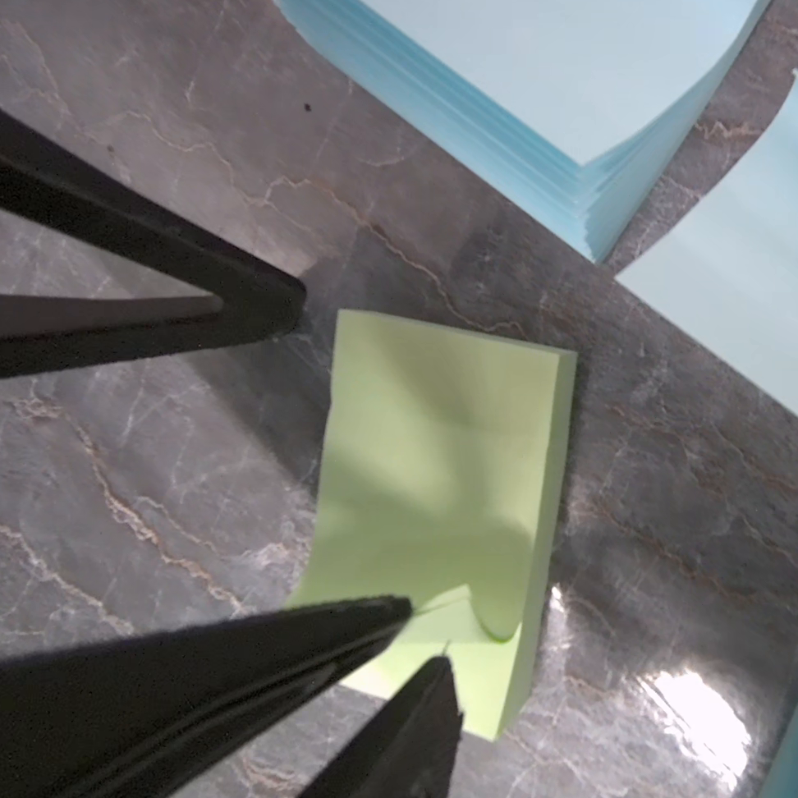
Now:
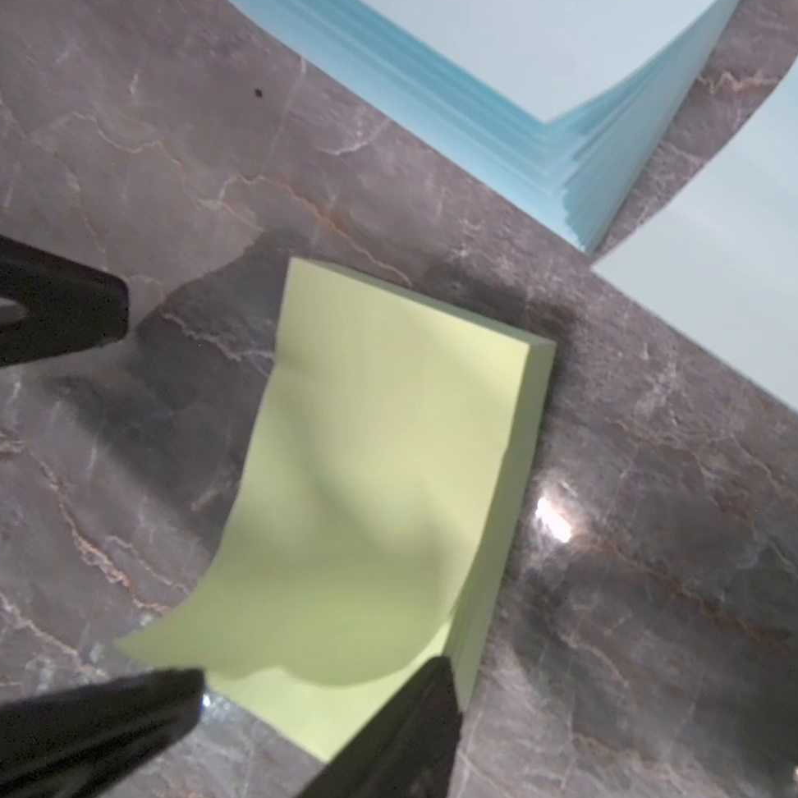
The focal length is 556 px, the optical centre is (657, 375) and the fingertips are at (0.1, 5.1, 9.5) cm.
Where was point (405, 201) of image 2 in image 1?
[437, 210]
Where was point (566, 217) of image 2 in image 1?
[585, 235]
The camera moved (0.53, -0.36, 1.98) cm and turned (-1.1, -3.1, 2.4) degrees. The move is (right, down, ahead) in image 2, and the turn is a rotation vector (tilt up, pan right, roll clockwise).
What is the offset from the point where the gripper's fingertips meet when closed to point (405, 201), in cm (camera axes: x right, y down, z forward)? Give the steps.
Match in image 1: (437, 210)
Lens distortion: small
Without the rotation = (437, 210) rotated by (1.1, 3.1, -2.4) degrees = (463, 210)
Shift in x = 463 - 405 = 58 px
Pixels from centre = 463 - 657 = -194 px
Depth = (focal length * move right - pixels from centre * move ahead) / shift = (556 * 0.53 - (-194) * 1.98) / 58 = (294.68 - (-384.12)) / 58 = 678.8 / 58 = 11.7 cm
Right of the camera ~ -5.3 cm
Down from the camera ~ -3.4 cm
Offset = (right, down, depth) - fingertips = (-5.3, -3.4, 11.7) - (0.1, 5.1, 9.5) = (-5.4, -8.5, 2.2) cm
Would the fingertips close on that exact spot? no
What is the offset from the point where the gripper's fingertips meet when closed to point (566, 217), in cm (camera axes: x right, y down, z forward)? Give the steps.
Match in image 1: (585, 235)
Lens distortion: small
Without the rotation = (585, 235) rotated by (1.1, 3.1, -2.4) degrees = (609, 227)
Shift in x = 609 - 566 = 43 px
Pixels from centre = 609 - 657 = -48 px
Depth = (focal length * move right - pixels from centre * move ahead) / shift = (556 * 0.53 - (-48) * 1.98) / 43 = (294.68 - (-95.04)) / 43 = 389.72 / 43 = 9.1 cm
Right of the camera ~ -1.5 cm
Down from the camera ~ -2.4 cm
Offset = (right, down, depth) - fingertips = (-1.5, -2.4, 9.1) - (0.1, 5.1, 9.5) = (-1.6, -7.5, -0.4) cm
Would the fingertips close on that exact spot? no
